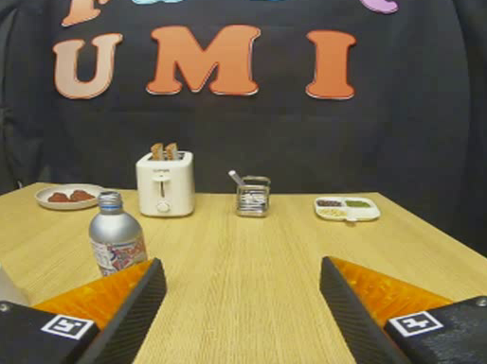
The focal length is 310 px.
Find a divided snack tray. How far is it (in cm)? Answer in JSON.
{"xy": [348, 209], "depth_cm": 78.1}
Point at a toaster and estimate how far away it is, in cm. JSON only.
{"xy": [165, 182], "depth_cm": 76.3}
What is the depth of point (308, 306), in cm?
38.0
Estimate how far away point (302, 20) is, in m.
0.963
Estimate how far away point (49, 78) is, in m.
1.104
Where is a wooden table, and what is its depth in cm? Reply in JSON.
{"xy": [244, 315], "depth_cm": 36.8}
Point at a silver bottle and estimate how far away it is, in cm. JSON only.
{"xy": [115, 235], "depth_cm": 36.0}
